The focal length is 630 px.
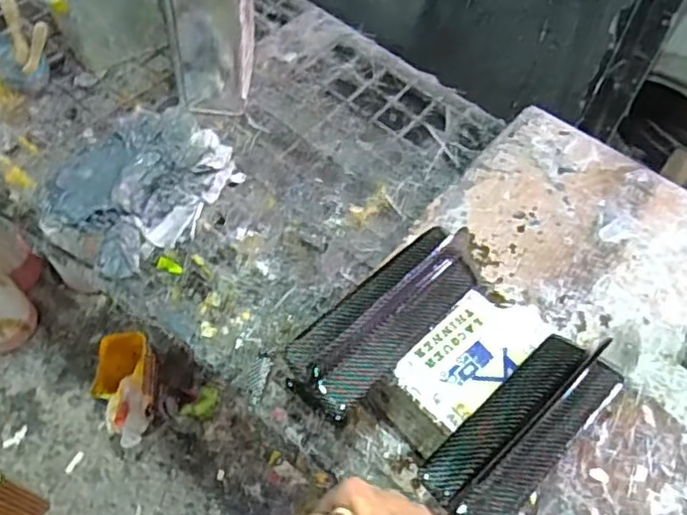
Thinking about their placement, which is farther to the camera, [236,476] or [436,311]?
[236,476]

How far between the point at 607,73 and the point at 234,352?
3.988ft

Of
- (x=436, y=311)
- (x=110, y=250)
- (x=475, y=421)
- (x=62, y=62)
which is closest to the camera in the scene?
(x=475, y=421)

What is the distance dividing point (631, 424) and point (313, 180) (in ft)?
1.79

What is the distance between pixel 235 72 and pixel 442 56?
2.983 ft

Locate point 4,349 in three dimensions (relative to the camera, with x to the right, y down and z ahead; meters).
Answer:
(-0.819, 0.222, 1.515)

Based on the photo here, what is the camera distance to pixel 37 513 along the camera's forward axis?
1.32 m

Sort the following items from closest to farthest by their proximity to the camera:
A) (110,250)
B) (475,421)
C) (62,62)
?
(475,421), (110,250), (62,62)

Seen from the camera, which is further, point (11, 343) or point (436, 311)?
point (11, 343)

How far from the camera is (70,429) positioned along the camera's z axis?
56.34 inches

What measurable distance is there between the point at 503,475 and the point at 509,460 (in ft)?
0.05

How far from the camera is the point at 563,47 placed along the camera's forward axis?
151.3cm

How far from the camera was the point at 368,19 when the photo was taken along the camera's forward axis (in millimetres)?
1776

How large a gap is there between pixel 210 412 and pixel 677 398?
1011 mm

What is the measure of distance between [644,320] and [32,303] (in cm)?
138.8

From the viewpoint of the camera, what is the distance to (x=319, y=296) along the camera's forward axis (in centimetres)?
84.7

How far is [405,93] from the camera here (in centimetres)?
105.2

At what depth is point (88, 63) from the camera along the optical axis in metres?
1.02

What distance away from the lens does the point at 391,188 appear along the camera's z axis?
953 mm

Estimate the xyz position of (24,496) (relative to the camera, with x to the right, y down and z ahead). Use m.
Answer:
(-0.678, 0.508, 1.328)

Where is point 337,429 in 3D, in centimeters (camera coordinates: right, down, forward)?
(-0.7, 20.2, 73.5)

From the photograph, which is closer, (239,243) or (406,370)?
(406,370)

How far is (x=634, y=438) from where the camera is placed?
75.5cm
